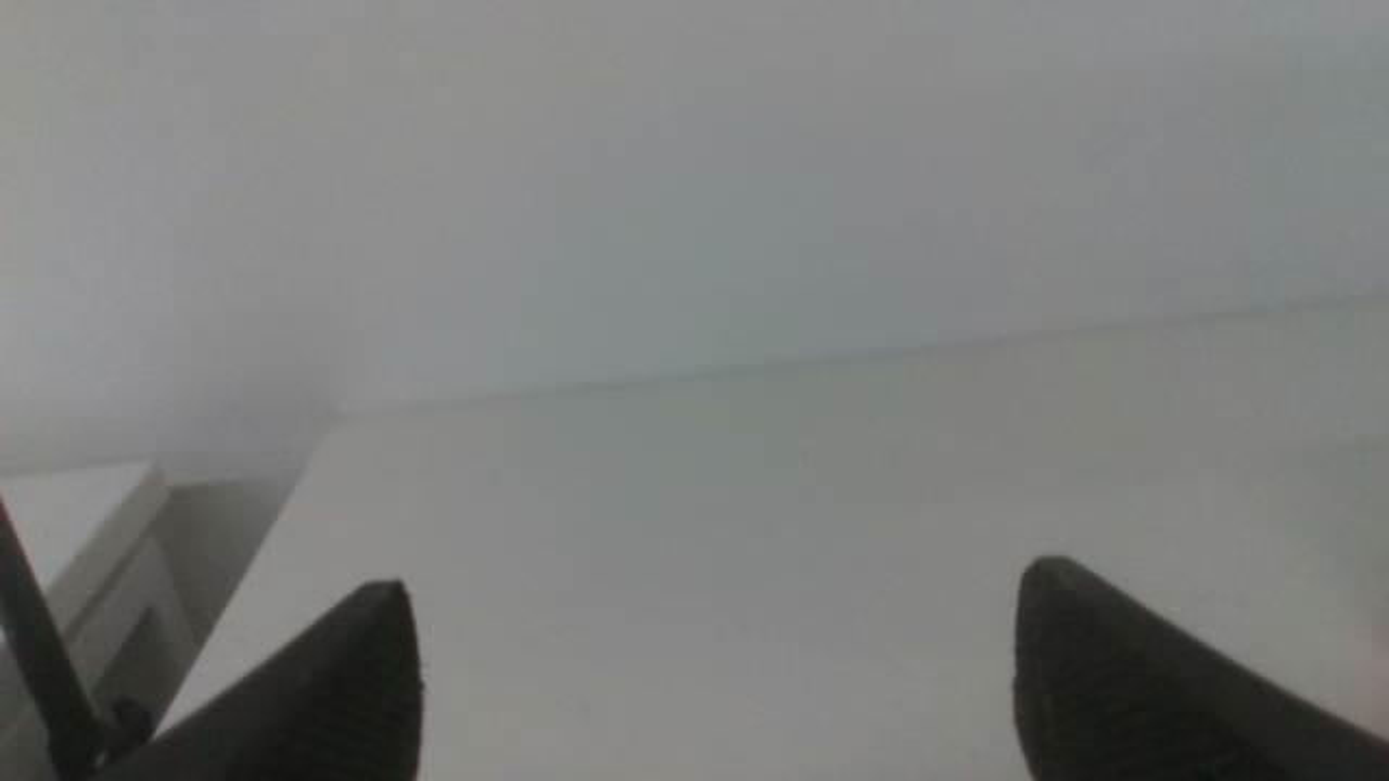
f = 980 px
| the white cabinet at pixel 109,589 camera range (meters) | 0.58 |
